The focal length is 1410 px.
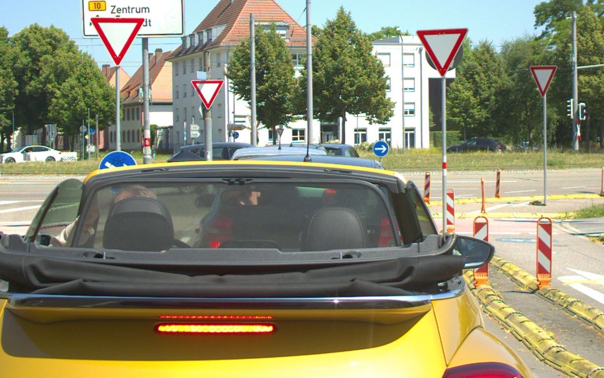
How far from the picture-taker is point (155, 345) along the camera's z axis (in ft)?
11.4

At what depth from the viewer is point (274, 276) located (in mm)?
3849

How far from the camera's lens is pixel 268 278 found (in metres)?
3.86

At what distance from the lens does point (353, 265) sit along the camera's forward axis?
4.68 m

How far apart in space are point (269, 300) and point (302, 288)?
9cm

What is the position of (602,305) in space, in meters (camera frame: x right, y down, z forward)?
(2.91, 1.11, 13.67)

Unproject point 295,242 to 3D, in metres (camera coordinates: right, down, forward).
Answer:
(-0.02, 0.18, 4.69)

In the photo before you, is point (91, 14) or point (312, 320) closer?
point (312, 320)

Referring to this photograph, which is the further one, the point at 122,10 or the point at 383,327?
the point at 122,10

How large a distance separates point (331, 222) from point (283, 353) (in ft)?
3.95

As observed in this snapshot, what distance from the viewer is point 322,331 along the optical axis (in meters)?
3.34

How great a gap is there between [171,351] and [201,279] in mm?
319

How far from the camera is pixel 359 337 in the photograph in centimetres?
346

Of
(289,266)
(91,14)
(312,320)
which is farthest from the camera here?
(91,14)

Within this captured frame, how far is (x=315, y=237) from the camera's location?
4.65 m

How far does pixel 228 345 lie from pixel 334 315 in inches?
12.5

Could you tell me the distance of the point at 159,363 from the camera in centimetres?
347

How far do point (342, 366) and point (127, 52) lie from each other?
18.2 m

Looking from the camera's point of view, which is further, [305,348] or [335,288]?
[335,288]

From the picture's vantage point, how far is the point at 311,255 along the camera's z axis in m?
4.68

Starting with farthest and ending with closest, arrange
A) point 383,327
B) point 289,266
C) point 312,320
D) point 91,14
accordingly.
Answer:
1. point 91,14
2. point 289,266
3. point 312,320
4. point 383,327

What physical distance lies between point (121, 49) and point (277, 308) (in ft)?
59.5

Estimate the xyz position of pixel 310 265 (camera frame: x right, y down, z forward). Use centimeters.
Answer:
(3, 25, 468)
